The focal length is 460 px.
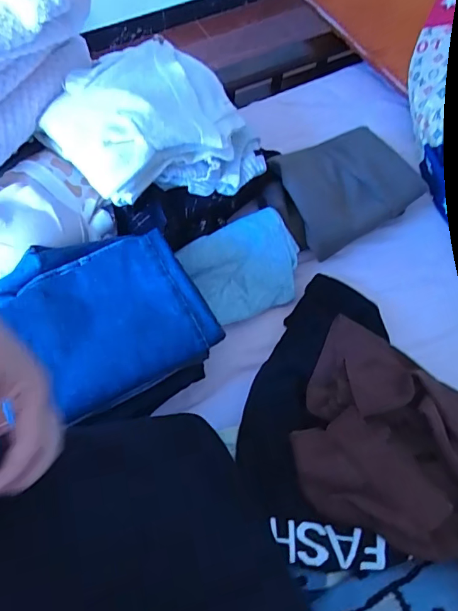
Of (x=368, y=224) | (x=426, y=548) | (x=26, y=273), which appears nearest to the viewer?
(x=426, y=548)

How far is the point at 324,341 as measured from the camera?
688 mm

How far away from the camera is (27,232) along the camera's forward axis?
0.64 meters

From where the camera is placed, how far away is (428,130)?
83.5 centimetres

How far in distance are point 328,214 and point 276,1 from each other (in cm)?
160.1

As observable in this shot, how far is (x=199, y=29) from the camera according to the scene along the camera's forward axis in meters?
1.97

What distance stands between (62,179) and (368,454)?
1.923 ft

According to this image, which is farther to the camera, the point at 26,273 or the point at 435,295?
the point at 435,295

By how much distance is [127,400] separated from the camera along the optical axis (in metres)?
0.61

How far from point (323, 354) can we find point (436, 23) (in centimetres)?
71.0

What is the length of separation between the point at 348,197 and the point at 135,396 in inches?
20.12

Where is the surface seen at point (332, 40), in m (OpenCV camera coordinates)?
(0.232, -0.593, 1.031)

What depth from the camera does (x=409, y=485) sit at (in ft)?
1.77

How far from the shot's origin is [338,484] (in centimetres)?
55.1

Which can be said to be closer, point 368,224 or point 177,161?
point 177,161

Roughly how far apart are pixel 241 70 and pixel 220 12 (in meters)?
1.18

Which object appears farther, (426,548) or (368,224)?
(368,224)

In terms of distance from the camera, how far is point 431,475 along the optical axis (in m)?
0.57

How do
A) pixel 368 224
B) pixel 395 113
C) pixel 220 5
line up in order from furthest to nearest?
pixel 220 5 > pixel 395 113 > pixel 368 224

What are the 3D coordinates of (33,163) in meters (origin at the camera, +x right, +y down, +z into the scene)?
(-0.294, -0.213, 0.693)

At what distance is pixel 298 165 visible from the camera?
0.81 m

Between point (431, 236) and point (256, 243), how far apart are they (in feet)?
1.15

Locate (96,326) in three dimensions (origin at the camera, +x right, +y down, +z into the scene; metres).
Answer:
(-0.172, 0.027, 0.597)
